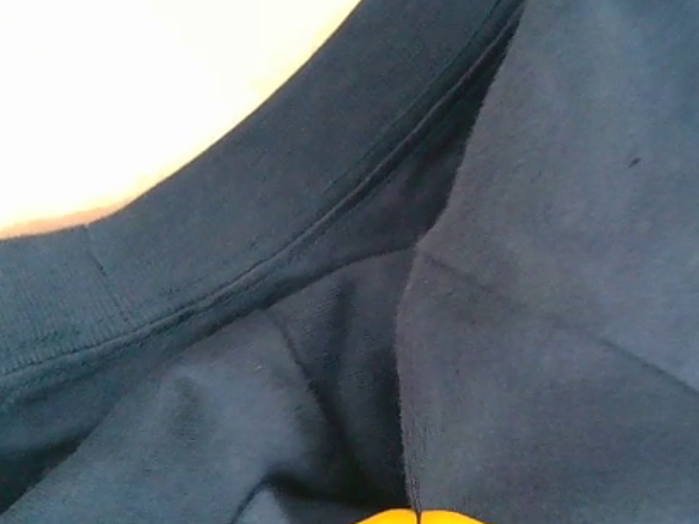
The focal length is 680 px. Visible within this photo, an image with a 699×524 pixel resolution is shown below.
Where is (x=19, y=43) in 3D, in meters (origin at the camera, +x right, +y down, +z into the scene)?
(-0.059, -0.039, 0.129)

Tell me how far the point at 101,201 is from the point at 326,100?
0.048 metres

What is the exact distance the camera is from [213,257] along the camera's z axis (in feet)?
0.432

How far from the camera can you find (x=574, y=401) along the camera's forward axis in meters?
0.121

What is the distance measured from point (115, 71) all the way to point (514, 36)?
0.073m

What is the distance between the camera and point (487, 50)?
124 mm

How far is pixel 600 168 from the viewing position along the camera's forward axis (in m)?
0.115

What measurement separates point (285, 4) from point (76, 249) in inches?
2.38

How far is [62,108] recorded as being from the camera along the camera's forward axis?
0.132 m

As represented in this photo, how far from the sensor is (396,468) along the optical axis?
0.134m

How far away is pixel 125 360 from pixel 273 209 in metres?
0.041

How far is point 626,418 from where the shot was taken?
0.122m

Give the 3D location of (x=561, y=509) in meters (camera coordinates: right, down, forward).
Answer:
(0.040, 0.047, 0.121)

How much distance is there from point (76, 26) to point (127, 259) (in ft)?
0.141

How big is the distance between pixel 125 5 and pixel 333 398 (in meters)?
0.082

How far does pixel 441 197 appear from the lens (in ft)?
0.430

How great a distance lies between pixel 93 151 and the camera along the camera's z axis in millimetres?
134

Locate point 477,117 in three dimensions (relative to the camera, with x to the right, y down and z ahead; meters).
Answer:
(0.025, -0.028, 0.128)
